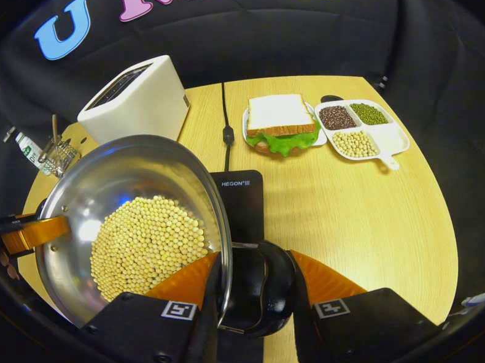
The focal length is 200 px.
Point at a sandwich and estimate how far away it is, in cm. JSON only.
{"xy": [283, 129], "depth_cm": 28.0}
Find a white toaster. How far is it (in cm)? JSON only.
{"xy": [138, 106], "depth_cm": 24.4}
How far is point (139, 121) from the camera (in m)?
0.26
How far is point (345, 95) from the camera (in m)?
0.39
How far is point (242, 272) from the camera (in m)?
0.17
